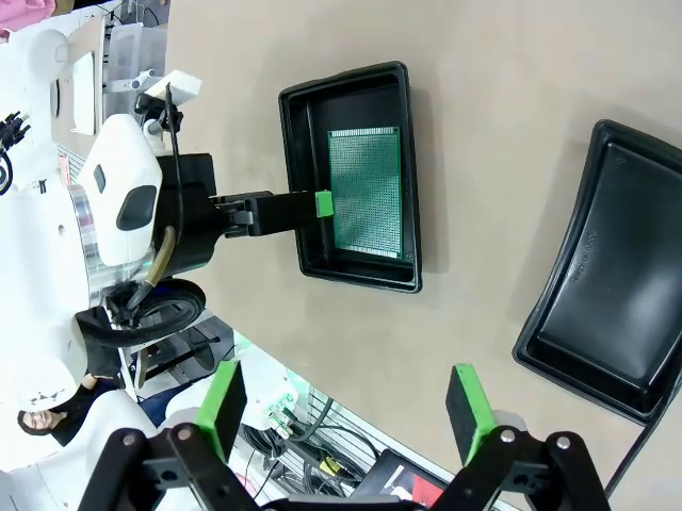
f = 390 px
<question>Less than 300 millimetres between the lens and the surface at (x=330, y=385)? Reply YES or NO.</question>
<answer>NO.</answer>
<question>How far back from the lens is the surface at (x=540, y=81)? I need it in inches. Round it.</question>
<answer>~9 inches.</answer>
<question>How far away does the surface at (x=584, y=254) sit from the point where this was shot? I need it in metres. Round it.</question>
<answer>~0.24 metres.</answer>
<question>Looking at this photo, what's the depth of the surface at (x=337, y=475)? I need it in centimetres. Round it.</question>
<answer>~73 centimetres.</answer>
